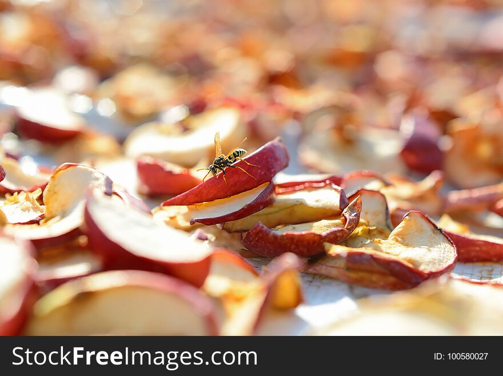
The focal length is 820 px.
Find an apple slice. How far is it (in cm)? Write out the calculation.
Location: (123, 306)
Edges: (34, 308), (211, 306)
Span in pixels = √((211 − 34)² + (308 − 306)²) = 177 px
Actual span ≈ 4.3 cm
Depth = focal length × actual span / span in pixels = 820 × 4.3 / 177 = 19.9 cm
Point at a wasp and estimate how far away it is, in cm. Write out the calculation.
Location: (226, 159)
Edges: (197, 170), (246, 153)
Span in pixels = √((246 − 197)² + (170 − 153)²) = 52 px
Actual span ≈ 1.7 cm
Depth = focal length × actual span / span in pixels = 820 × 1.7 / 52 = 26.8 cm
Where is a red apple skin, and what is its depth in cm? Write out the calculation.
Location: (239, 178)
Edges: (162, 205), (287, 152)
Span in pixels = √((287 − 162)² + (205 − 152)²) = 136 px
Actual span ≈ 4.3 cm
Depth = focal length × actual span / span in pixels = 820 × 4.3 / 136 = 25.9 cm
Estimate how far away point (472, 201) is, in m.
0.311
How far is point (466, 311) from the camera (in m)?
0.208
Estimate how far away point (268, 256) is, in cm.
25.0
